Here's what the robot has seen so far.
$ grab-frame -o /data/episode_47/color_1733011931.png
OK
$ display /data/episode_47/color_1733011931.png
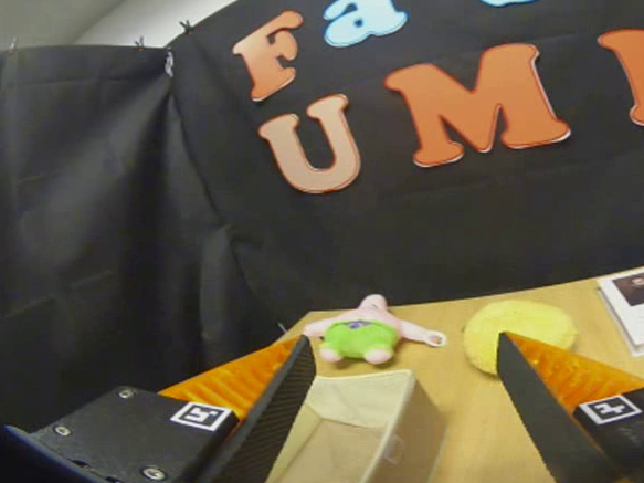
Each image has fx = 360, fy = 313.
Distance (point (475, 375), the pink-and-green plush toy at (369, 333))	190 millimeters
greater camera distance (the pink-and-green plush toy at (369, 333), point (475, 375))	the pink-and-green plush toy at (369, 333)
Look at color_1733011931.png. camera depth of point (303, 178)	967 millimeters
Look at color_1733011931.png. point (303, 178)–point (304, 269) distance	315 millimeters
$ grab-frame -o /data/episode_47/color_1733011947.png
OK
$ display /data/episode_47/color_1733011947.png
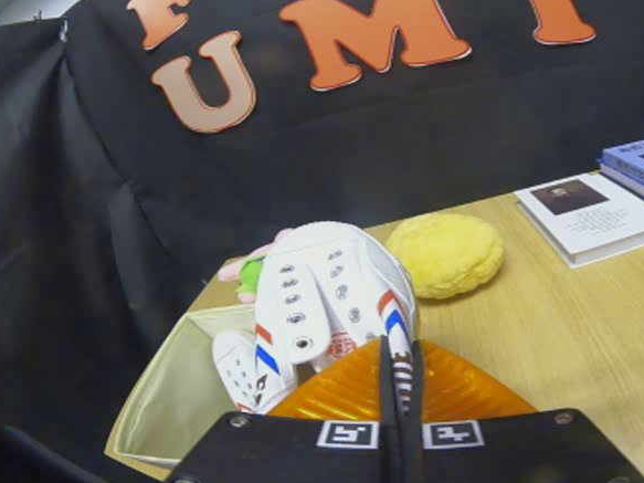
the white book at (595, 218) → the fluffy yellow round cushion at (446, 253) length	253 millimeters
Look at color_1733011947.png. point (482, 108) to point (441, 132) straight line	110 millimeters
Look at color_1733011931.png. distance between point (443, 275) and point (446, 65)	581 millimeters
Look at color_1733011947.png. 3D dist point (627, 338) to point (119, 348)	1151 millimeters
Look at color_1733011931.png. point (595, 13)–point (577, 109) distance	274 millimeters
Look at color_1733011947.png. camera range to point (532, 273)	423 millimeters
